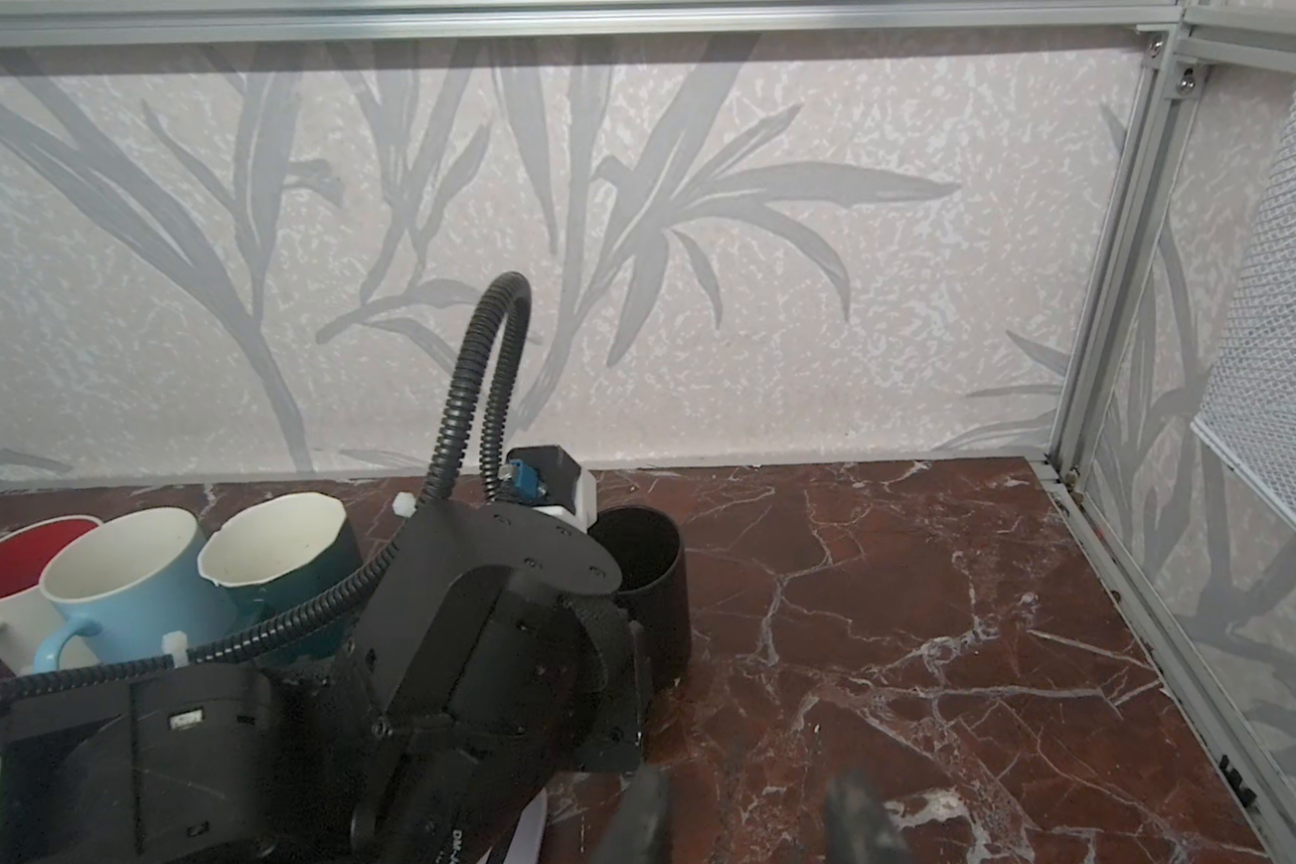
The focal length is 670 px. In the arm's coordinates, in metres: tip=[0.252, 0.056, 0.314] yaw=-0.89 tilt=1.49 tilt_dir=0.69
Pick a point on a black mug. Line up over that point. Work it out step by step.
Black mug: pixel (636, 534)
Spot straight below the gripper: below the picture
Error right in the picture ≈ -0.085 m
Error up in the picture ≈ 0.319 m
Picture right, in the arm's axes = (cos(yaw), sin(yaw)) = (cos(-0.89), sin(-0.89)) = (0.629, -0.777)
Picture up, in the arm's axes = (-sin(yaw), cos(yaw)) = (0.777, 0.629)
Move = error right · picture right + error up · picture up = -0.085 · (0.629, -0.777) + 0.319 · (0.777, 0.629) = (0.194, 0.267) m
New position = tip + move = (0.252, 0.056) + (0.194, 0.267) = (0.446, 0.323) m
Distance to move = √(0.194² + 0.267²) = 0.330 m
Lined up already (within 0.02 m)? 0.330 ≥ 0.02, so no
